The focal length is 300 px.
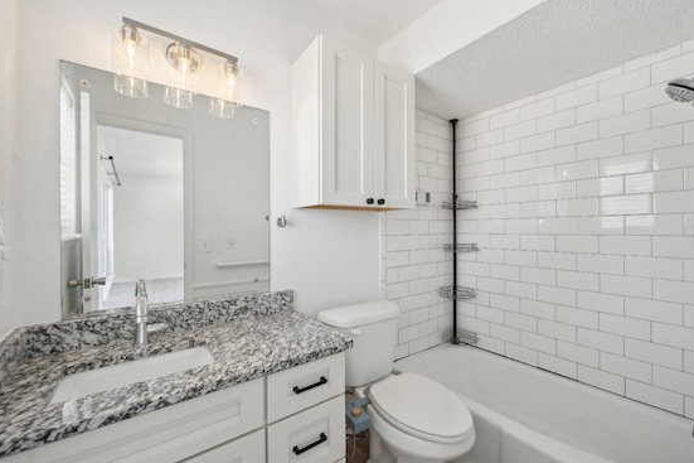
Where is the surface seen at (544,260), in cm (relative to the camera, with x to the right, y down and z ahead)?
(126, 18, 179)

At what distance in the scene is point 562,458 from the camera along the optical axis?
1.12 m

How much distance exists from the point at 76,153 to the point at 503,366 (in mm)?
2515

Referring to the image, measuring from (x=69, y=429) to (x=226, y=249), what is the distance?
2.80 ft

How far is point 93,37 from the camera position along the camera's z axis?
1201 millimetres

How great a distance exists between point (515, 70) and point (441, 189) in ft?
3.00

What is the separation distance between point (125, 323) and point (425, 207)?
181 cm

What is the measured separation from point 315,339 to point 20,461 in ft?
2.42

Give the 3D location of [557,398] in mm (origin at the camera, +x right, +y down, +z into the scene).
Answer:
(1246, 978, 1666)

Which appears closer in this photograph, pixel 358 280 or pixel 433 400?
pixel 433 400

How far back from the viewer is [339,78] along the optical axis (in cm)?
145

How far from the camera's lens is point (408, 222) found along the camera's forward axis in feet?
6.82

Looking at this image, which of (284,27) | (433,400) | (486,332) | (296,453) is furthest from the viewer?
(486,332)

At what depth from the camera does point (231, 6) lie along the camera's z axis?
1.46 meters

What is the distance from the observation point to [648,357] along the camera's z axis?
1396mm

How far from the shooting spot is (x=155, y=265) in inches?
52.4

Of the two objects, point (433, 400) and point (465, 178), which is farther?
point (465, 178)

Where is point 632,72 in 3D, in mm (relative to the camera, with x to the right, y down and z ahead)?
(1500, -832, 1425)

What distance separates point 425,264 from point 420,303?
288mm

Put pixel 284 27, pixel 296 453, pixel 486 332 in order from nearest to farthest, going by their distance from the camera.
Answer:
pixel 296 453 < pixel 284 27 < pixel 486 332

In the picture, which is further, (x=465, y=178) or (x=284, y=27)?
(x=465, y=178)

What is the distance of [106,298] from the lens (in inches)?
49.1

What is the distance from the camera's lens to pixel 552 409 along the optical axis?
168 centimetres
